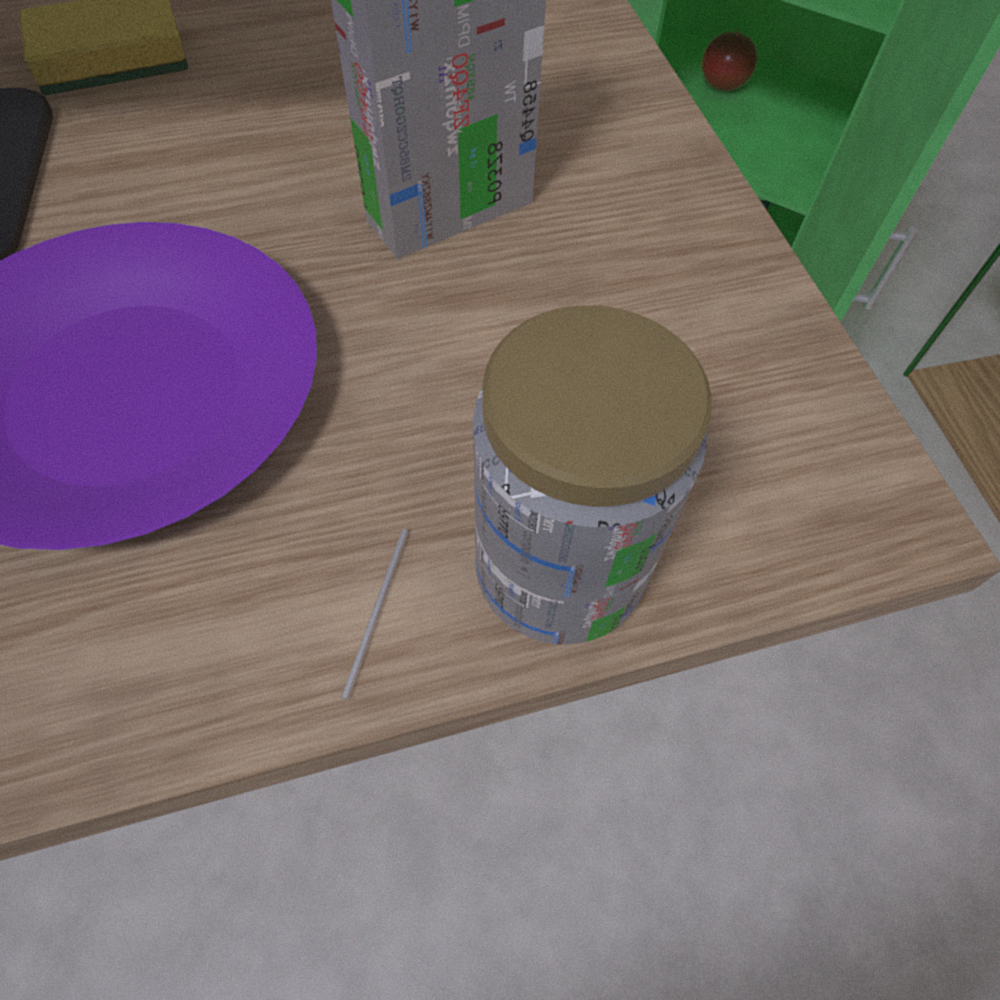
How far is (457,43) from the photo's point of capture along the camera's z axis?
363 millimetres

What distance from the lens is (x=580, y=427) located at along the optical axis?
22.8cm

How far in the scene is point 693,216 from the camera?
1.548 feet

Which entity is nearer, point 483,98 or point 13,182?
point 483,98

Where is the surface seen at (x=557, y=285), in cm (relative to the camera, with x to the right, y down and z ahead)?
(3.3, -12.3, 44.0)

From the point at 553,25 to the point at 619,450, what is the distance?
489 millimetres

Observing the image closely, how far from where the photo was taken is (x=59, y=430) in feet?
1.24

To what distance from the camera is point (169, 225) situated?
1.390 ft

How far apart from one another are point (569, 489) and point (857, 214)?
2.653 ft

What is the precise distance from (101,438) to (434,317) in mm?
181

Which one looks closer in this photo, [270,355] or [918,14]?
[270,355]

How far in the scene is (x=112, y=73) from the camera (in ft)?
1.72

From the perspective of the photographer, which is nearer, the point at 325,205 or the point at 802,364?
the point at 802,364

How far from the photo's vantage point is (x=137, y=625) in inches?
13.12

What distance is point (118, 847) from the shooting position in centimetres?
89.2

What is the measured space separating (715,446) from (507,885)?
2.260 ft

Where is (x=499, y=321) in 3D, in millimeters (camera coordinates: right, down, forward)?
(0, -99, 425)
